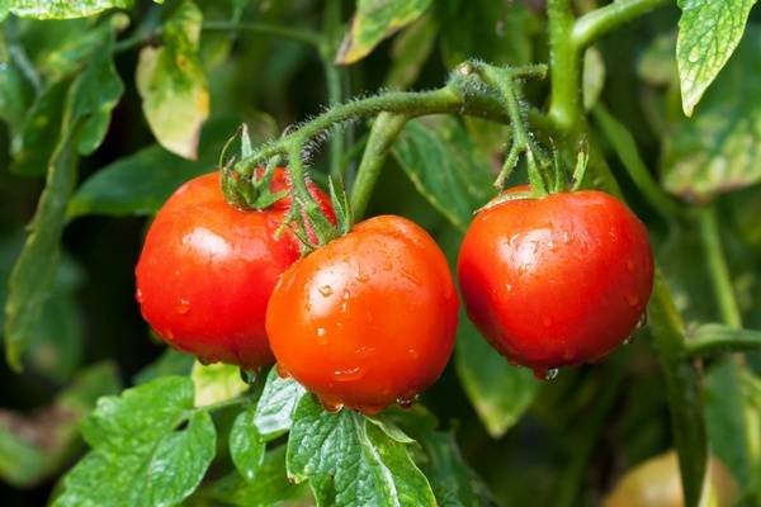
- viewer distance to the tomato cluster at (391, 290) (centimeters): 60.2
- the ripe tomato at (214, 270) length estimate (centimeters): 6.5
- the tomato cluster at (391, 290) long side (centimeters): 15.9
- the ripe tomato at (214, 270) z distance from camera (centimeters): 63.1
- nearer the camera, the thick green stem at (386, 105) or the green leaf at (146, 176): thick green stem
